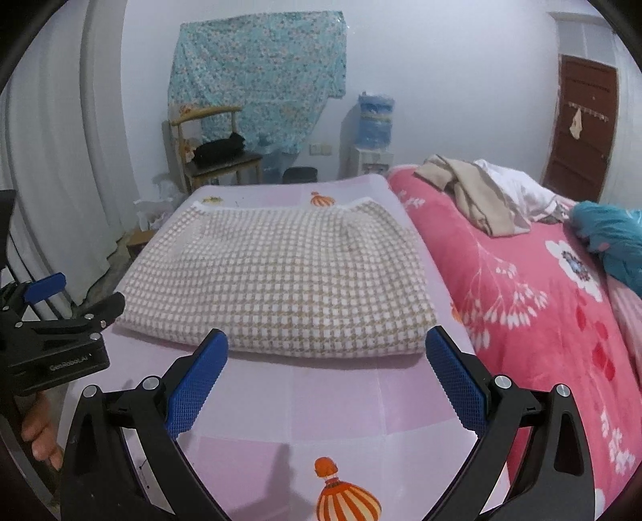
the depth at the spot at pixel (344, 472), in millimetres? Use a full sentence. The distance from the camera to the spot at pixel (344, 472) is 155 millimetres.
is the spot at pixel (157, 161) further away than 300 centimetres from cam no
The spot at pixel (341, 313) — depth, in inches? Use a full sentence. The range from the camera to the spot at pixel (341, 313) is 9.9 inches.
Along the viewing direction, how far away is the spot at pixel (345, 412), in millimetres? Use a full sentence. Relative to the camera, the spot at pixel (345, 412) sits at a depth of 202 millimetres.
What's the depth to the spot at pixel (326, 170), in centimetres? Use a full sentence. The spot at pixel (326, 170) sits 176.5 centimetres from the camera.
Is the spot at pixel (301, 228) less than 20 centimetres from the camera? no
